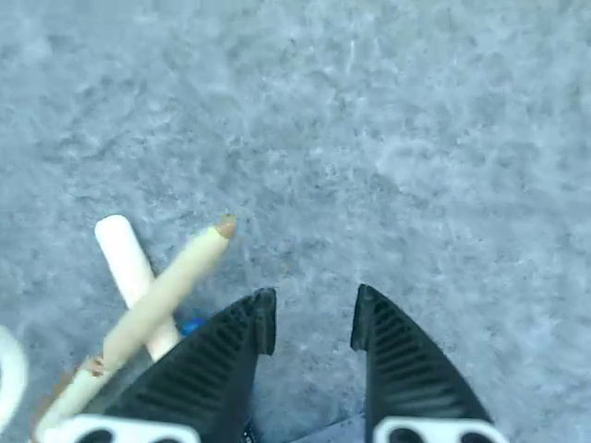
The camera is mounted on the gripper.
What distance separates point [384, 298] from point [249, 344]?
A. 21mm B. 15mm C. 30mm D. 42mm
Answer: D
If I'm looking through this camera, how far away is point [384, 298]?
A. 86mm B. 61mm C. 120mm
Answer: C
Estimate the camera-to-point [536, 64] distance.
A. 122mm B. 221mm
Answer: A
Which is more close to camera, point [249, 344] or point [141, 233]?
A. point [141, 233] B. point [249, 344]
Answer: B
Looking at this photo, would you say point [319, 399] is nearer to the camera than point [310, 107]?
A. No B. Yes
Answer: A
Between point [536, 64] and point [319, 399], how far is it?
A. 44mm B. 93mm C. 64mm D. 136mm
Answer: D
